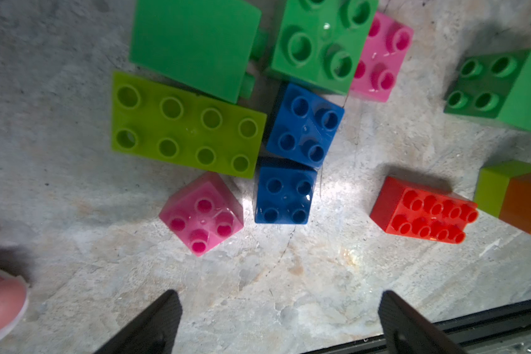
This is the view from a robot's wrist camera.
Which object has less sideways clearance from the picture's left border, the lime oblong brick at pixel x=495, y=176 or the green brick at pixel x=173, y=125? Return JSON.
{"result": "the green brick"}
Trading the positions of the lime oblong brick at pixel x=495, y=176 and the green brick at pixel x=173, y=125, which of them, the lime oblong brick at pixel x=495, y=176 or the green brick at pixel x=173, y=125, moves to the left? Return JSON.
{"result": "the lime oblong brick"}
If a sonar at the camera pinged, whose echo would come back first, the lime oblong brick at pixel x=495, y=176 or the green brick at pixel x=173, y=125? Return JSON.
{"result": "the green brick"}
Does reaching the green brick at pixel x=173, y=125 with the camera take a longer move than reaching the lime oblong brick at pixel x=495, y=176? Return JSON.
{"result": "no"}
